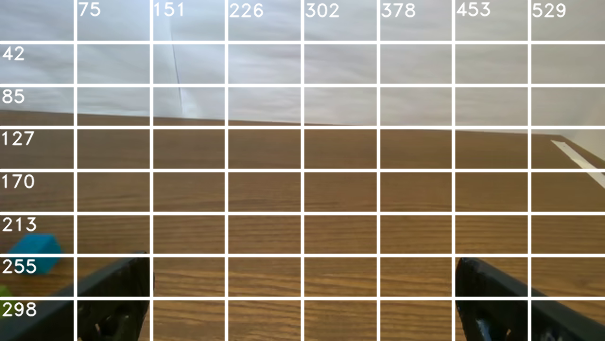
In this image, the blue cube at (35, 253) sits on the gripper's left.
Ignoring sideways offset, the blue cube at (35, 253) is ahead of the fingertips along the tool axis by 14.1 cm.
